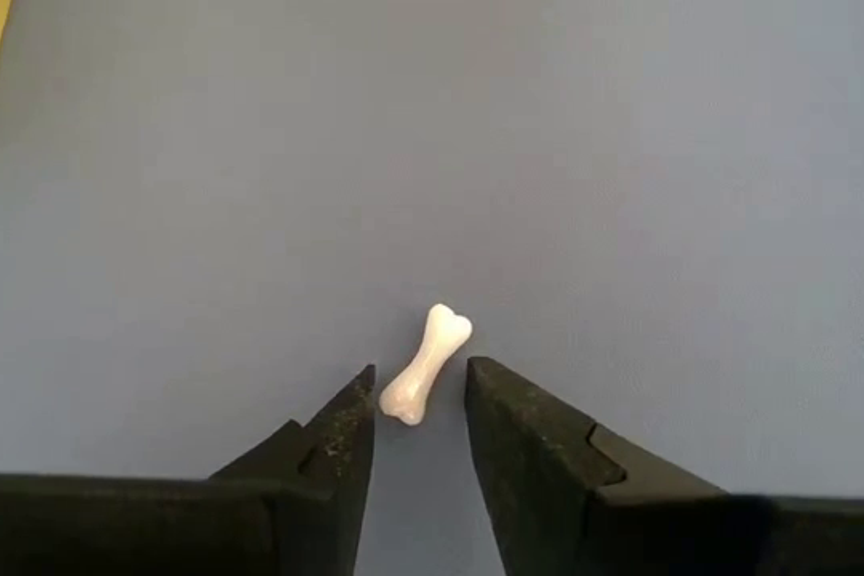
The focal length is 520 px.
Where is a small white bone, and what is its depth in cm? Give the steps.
Location: (448, 327)
Edge pixels: (396, 416), (455, 313)
Span in pixels = √((455 − 396)² + (416 − 313)²) = 119 px
Physical span ≈ 2.4 cm
Distance from the camera = focal length × physical span ÷ span in pixels = 520 × 2.4 ÷ 119 = 10.5 cm
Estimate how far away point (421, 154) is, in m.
0.11
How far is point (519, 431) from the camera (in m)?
0.08
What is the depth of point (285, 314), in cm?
10.8
